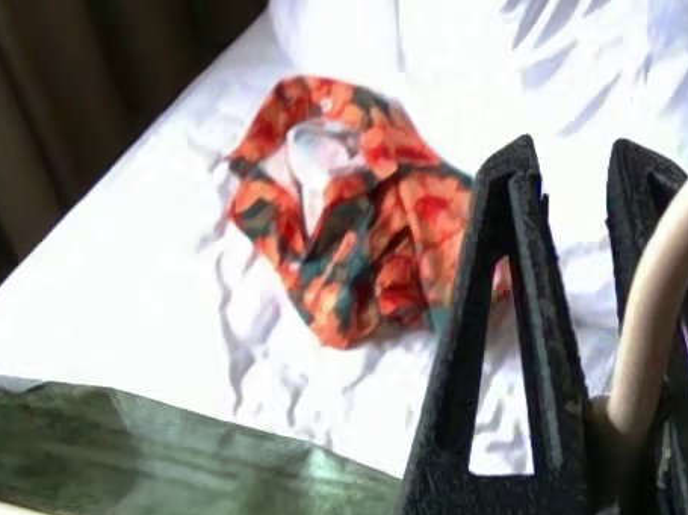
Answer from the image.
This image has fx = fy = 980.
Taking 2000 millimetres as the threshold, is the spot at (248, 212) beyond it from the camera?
No

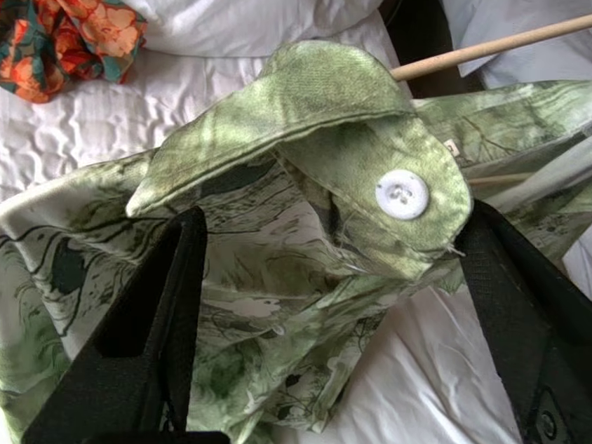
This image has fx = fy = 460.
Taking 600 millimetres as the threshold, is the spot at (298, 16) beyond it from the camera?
Yes

